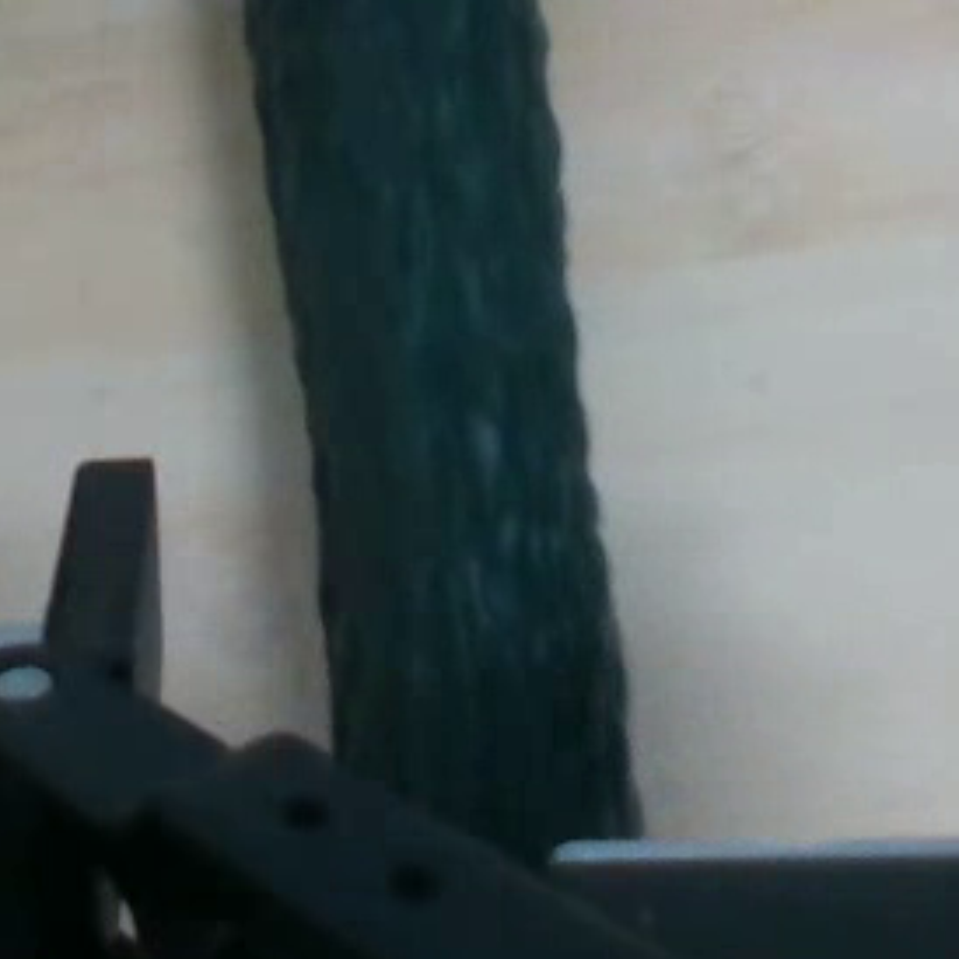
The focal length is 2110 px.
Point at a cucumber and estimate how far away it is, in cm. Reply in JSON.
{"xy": [393, 22], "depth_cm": 26.3}
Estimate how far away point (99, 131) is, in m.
0.289
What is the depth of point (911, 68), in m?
0.287
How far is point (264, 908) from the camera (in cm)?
10.9
